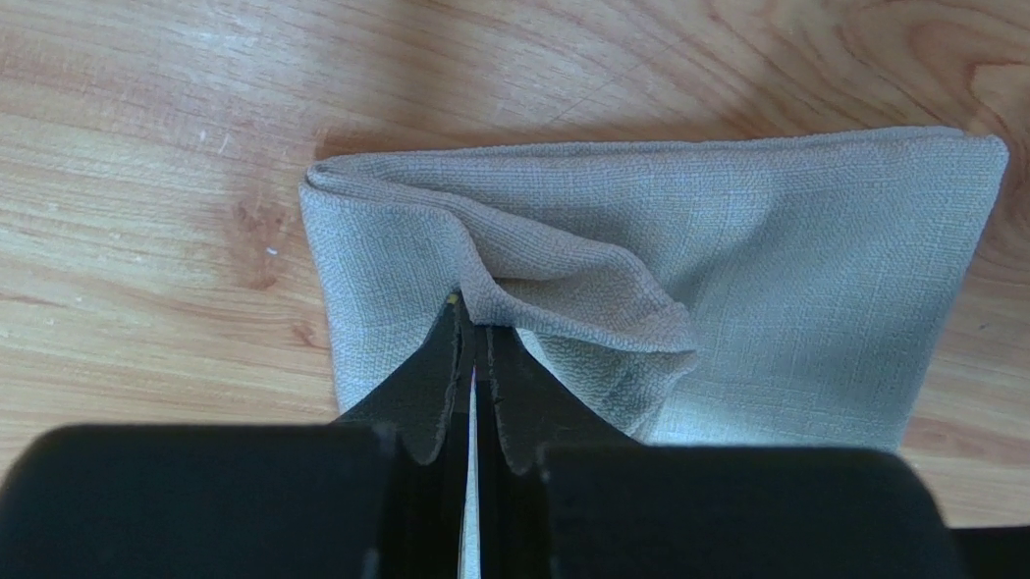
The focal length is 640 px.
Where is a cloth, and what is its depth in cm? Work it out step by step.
Pixel: (720, 278)
Edge pixels: (323, 288), (958, 288)
Span in pixels = 958 - 323 = 635 px
True span ≈ 16.0 cm
Depth = focal length * true span / span in pixels = 640 * 16.0 / 635 = 16.1 cm
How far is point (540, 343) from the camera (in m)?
0.138
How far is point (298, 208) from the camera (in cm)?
14.8
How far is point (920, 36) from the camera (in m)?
0.142
